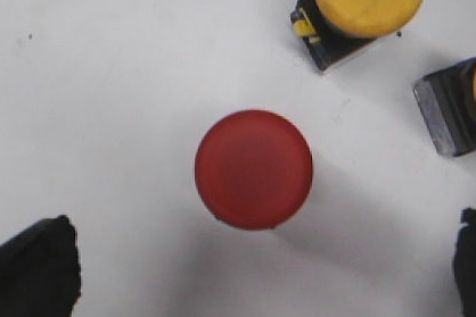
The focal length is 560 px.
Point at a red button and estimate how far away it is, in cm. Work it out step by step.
Position in the image: (255, 157)
Edges: (253, 110), (253, 228)
Apparent size = 228 - 110 = 118 px
Real size ≈ 3.8 cm
Distance from the camera = focal length · real size / apparent size = 560 · 3.8 / 118 = 18.0 cm
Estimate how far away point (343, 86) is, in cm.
25.7
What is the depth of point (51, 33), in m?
0.255
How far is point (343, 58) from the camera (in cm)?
23.2
